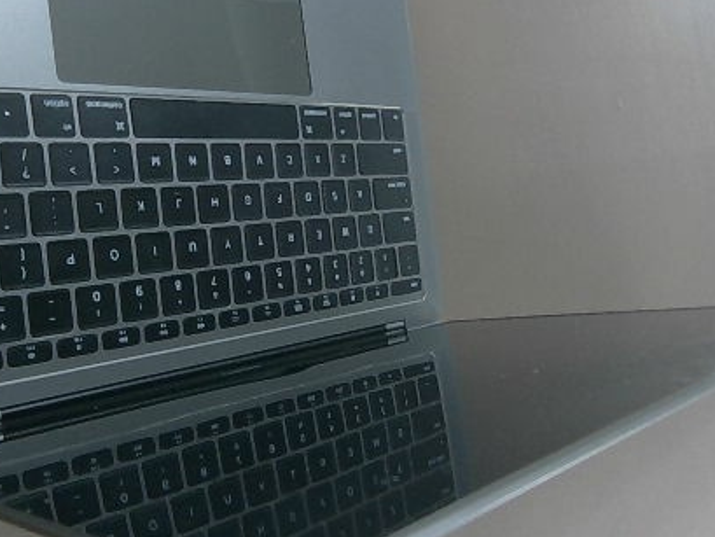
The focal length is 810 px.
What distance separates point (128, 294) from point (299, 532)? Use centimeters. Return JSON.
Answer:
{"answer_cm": 21}
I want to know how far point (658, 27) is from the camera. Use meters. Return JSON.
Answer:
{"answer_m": 0.72}
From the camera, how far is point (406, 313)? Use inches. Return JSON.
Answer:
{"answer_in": 18}
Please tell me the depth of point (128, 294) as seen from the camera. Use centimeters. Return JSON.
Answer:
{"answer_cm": 32}
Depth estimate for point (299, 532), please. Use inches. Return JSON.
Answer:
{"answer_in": 5}
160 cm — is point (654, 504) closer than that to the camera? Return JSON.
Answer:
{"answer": true}
